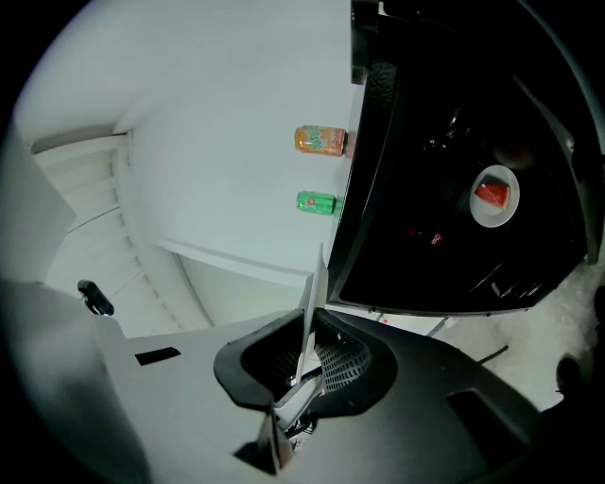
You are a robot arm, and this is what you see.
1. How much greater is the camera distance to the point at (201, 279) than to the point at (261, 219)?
60.3 centimeters.
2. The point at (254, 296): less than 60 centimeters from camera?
No.
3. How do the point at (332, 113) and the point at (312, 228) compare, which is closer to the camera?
The point at (332, 113).
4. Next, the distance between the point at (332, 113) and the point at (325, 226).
42.1 centimeters.
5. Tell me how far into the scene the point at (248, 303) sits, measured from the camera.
120.9 centimeters.
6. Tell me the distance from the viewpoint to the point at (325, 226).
58.9 centimeters.
